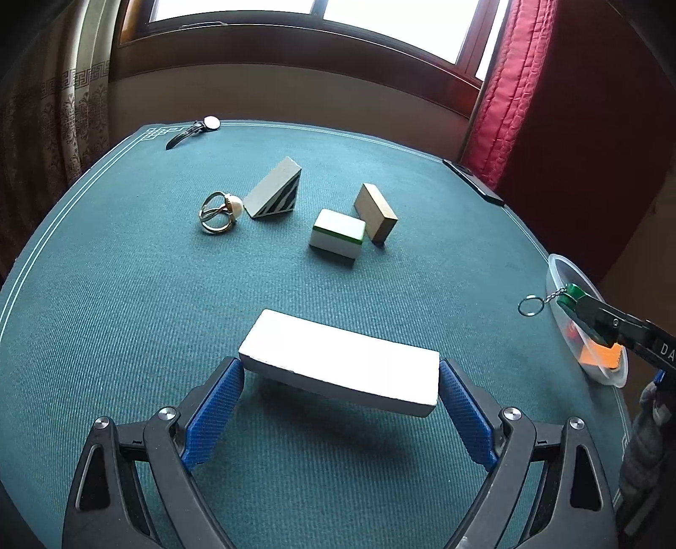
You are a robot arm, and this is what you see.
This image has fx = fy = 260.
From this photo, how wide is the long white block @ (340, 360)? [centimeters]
3.2 cm.
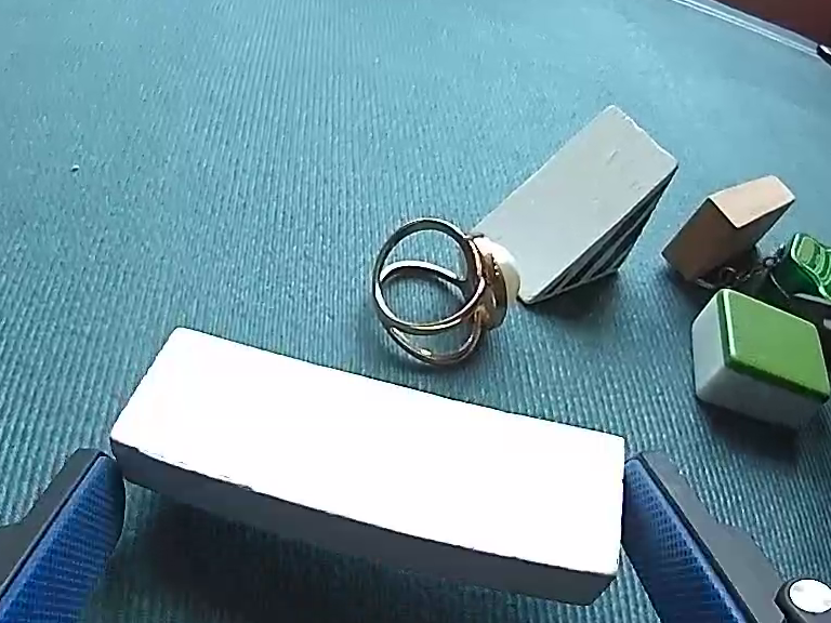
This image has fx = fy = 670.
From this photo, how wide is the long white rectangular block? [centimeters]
3.2 cm.
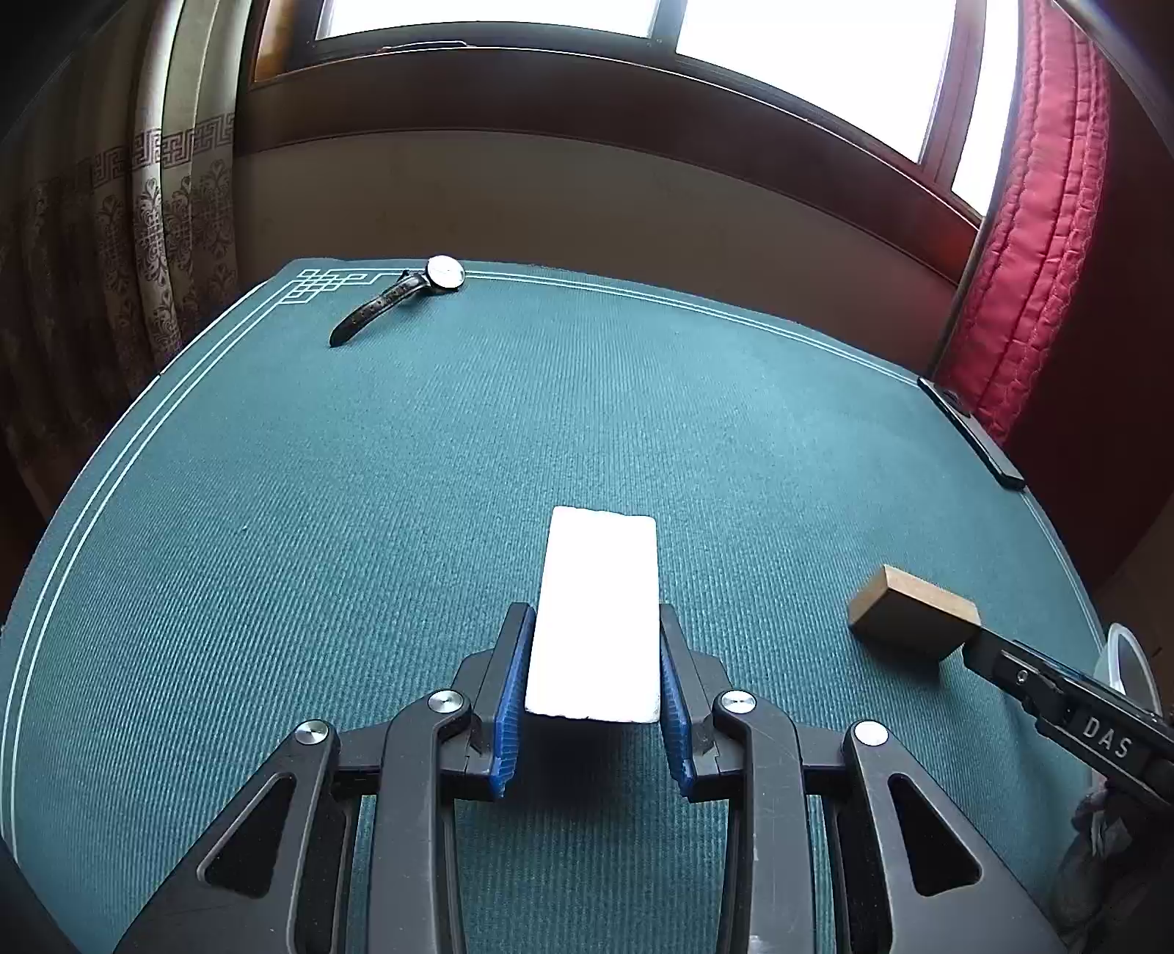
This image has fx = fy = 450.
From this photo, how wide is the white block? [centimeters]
2.9 cm.
